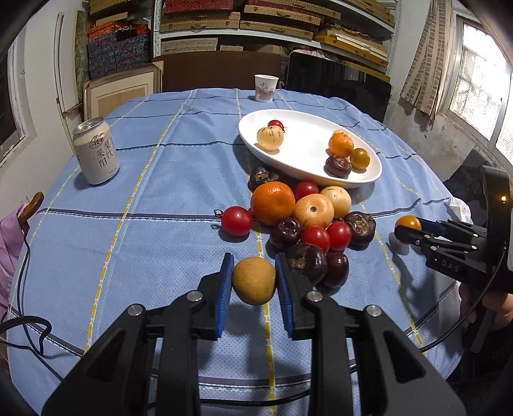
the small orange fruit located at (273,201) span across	45 millimetres.
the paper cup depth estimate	485 millimetres.
